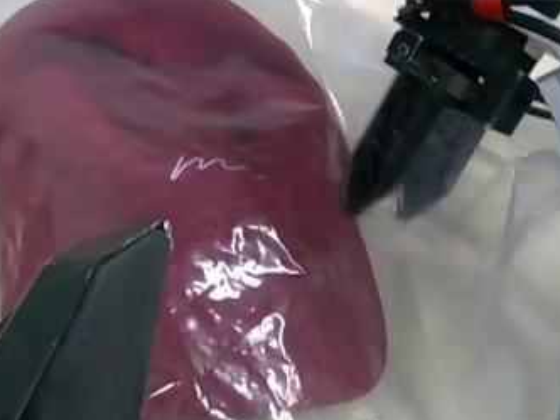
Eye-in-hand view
> In this image, is pixel x=211, y=167 over 19 in away from the camera? Reply YES or NO.
NO
> Need the farther of pixel x=400, y=289 and pixel x=329, y=385 from the camera.
pixel x=400, y=289
> Give me the depth of pixel x=496, y=44. (Unit: inches) Digits only.
9.9
> Need depth of pixel x=127, y=159 from the camera. (Unit: inches) Digits only.
10.2
> Please estimate how far pixel x=280, y=397 lies from pixel x=127, y=159. (Unit: inches) Digits only.
4.2
> Is the separation between pixel x=172, y=208 and the camera under 20 in? Reply YES or NO.
YES
